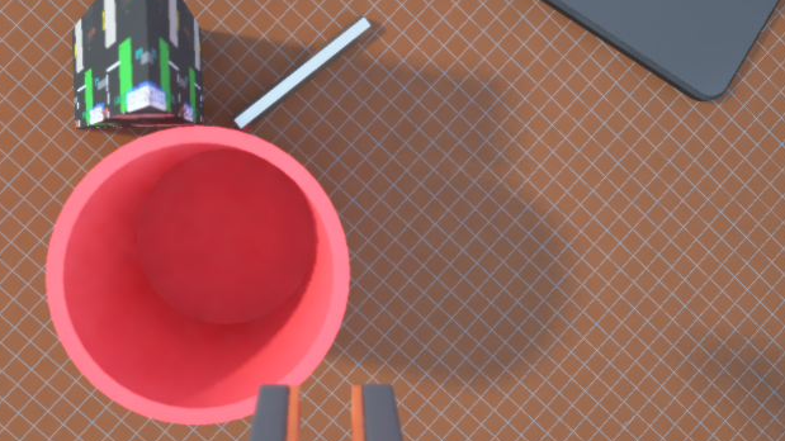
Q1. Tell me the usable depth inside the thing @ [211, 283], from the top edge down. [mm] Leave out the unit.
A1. 96

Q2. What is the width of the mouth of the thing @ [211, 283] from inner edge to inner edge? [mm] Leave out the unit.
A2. 77

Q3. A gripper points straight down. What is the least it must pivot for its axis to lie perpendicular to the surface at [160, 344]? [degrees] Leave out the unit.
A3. 90

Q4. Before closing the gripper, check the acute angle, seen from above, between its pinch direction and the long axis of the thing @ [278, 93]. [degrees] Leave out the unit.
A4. 39

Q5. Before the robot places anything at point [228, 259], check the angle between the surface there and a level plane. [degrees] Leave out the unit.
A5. 0

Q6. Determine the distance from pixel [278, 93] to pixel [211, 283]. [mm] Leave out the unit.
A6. 86

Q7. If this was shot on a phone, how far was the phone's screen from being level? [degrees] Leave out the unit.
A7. 11

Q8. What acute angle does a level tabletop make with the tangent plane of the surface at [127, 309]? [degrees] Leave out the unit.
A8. 89

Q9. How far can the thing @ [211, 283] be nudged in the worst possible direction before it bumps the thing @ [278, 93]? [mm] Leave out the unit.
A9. 3

